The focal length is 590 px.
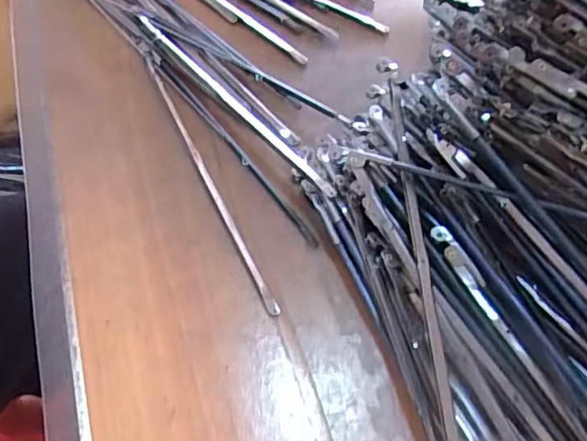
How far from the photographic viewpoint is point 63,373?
233 mm

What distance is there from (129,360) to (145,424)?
26 millimetres

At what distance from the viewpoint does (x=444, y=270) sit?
0.239 metres

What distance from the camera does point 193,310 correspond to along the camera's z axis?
0.253 metres

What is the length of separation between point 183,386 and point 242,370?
0.98 inches

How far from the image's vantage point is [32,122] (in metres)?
0.310

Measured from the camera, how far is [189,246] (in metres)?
0.269

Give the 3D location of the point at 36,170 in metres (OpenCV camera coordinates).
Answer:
(-0.133, -0.026, 0.288)

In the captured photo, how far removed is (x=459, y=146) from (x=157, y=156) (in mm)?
145

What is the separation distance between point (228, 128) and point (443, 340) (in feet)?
0.490

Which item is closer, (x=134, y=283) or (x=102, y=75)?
(x=134, y=283)

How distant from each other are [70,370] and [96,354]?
0.012 metres

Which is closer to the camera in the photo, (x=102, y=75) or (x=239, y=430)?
(x=239, y=430)

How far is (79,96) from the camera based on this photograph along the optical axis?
31.9cm

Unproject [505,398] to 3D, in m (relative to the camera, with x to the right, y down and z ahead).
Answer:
(0.074, 0.063, 0.225)

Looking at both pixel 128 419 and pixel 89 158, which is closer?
pixel 128 419

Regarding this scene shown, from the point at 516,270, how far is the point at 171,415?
0.469 feet

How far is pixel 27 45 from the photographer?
337 millimetres

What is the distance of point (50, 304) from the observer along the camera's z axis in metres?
0.250

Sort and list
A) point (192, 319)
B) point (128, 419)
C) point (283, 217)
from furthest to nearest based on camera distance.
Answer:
1. point (283, 217)
2. point (192, 319)
3. point (128, 419)

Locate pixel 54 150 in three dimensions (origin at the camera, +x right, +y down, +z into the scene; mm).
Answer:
(-127, -37, 298)

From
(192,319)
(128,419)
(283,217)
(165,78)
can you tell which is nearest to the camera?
(128,419)

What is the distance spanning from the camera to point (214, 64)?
1.062 ft
